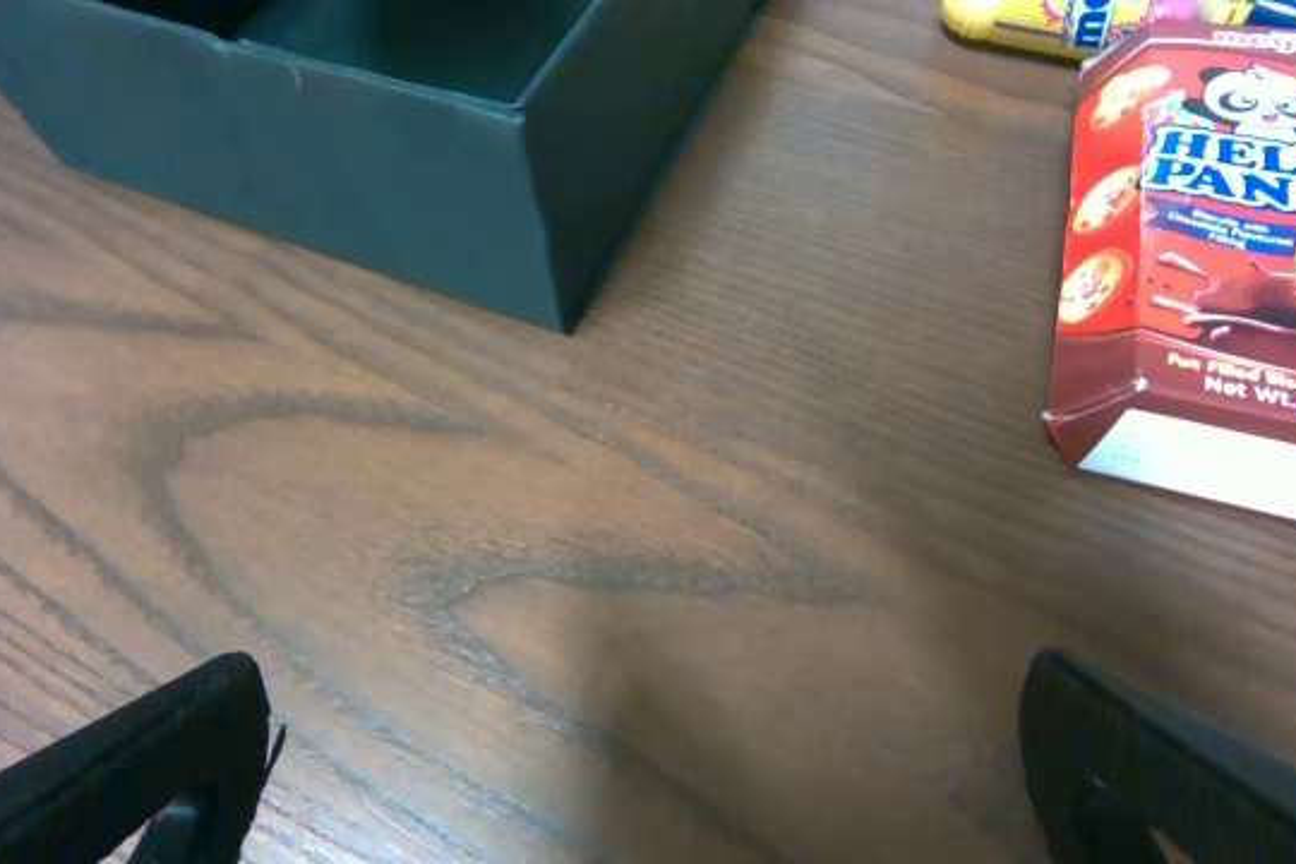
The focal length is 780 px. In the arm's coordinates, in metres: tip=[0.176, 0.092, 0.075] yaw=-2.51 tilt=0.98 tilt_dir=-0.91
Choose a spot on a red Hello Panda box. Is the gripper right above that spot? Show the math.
Red Hello Panda box: at (1230, 363)
Going straight down, the gripper lands at: (653, 800)
Error right in the image ≈ 0.129 m
Error up in the image ≈ 0.084 m
Image right, in the arm's axes = (cos(yaw), sin(yaw)) = (cos(-2.51), sin(-2.51)) = (-0.807, -0.590)
Image up, in the arm's axes = (-sin(yaw), cos(yaw)) = (0.590, -0.807)
Move = error right × image right + error up × image up = 0.129 × (-0.807, -0.590) + 0.084 × (0.590, -0.807) = (-0.055, -0.144) m
New position = tip + move = (0.176, 0.092) + (-0.055, -0.144) = (0.121, -0.052) m
Length of the move = √((-0.055)² + (-0.144)²) = 0.154 m
Lined up (within 0.02 m)? 0.154 ≥ 0.02, so no
